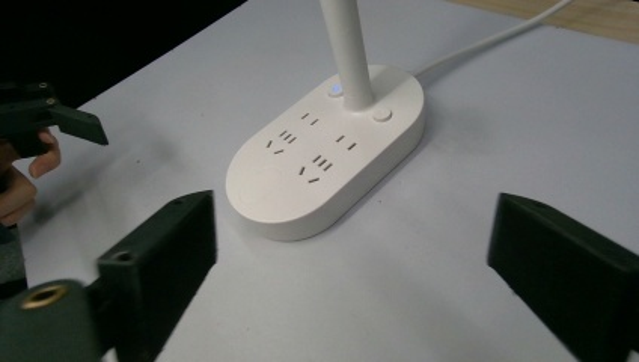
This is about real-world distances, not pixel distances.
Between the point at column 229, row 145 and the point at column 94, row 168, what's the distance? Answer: About 167 mm
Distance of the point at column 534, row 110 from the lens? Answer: About 255 mm
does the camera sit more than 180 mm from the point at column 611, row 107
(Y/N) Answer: Y
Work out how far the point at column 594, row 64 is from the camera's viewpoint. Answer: About 265 mm
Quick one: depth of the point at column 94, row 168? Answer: About 361 mm
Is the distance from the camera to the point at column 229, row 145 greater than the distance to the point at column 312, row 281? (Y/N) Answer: Y
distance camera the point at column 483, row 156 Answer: About 244 mm
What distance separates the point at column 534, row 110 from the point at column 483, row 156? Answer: About 60 mm
